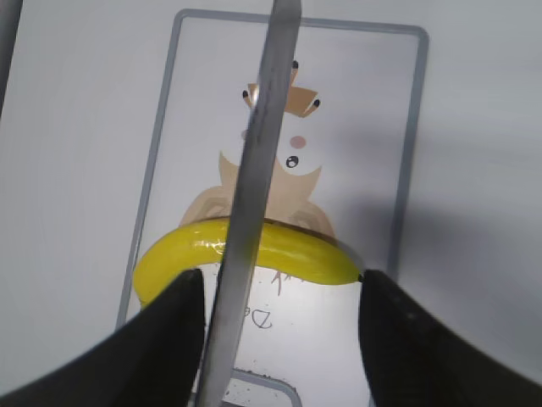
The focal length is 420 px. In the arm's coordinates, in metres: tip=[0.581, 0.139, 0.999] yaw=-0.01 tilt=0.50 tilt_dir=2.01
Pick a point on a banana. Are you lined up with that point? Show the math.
Banana: at (289, 250)
Going straight down, the gripper lands at: (336, 256)
Error right in the picture ≈ -0.035 m
Error up in the picture ≈ 0.004 m
Picture right, in the arm's axes = (cos(yaw), sin(yaw)) = (cos(-0.01), sin(-0.01)) = (1.000, -0.010)
Picture up, in the arm's axes = (-sin(yaw), cos(yaw)) = (0.010, 1.000)
Move = error right * picture right + error up * picture up = -0.035 * (1.000, -0.010) + 0.004 * (0.010, 1.000) = (-0.035, 0.004) m
Goal = tip + move = (0.581, 0.139) + (-0.035, 0.004) = (0.546, 0.143) m
Length of the move = sqrt((-0.035)^2 + 0.004^2) = 0.035 m
Lined up (within 0.02 m)? 0.035 >= 0.02, so no
